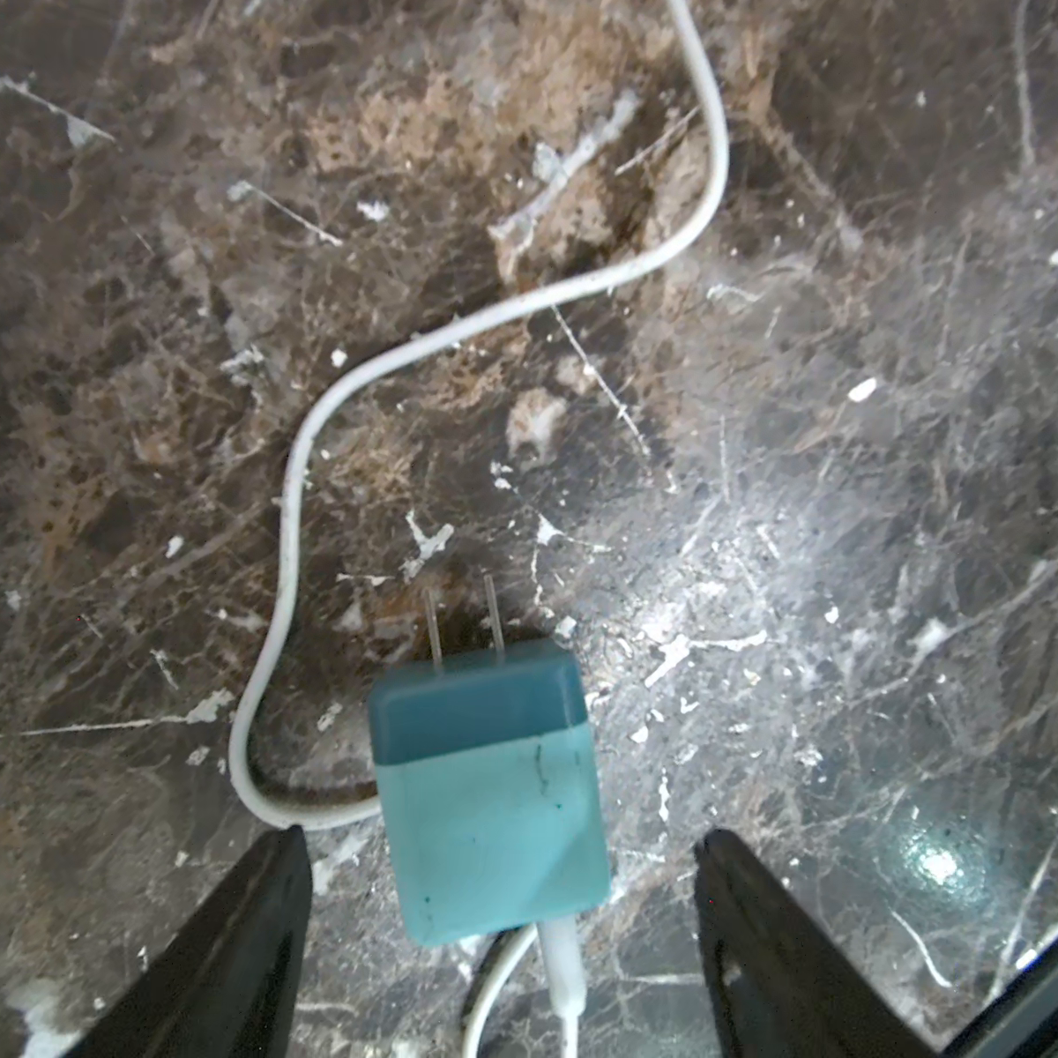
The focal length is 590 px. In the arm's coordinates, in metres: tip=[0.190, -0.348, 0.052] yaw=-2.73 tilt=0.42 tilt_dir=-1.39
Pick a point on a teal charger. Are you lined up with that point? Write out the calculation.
Teal charger: pixel (485, 780)
Going straight down, the gripper lands at: (490, 821)
Error right in the image ≈ -0.001 m
Error up in the image ≈ 0.007 m
Image right, in the arm's axes = (cos(yaw), sin(yaw)) = (cos(-2.73), sin(-2.73)) = (-0.916, -0.400)
Image up, in the arm's axes = (-sin(yaw), cos(yaw)) = (0.400, -0.916)
Move = error right * image right + error up * image up = -0.001 * (-0.916, -0.400) + 0.007 * (0.400, -0.916) = (0.004, -0.006) m
Goal = tip + move = (0.190, -0.348) + (0.004, -0.006) = (0.194, -0.354) m
Distance to move = sqrt(0.004^2 + (-0.006)^2) = 0.007 m
Lined up (within 0.02 m)? 0.007 < 0.02, so yes
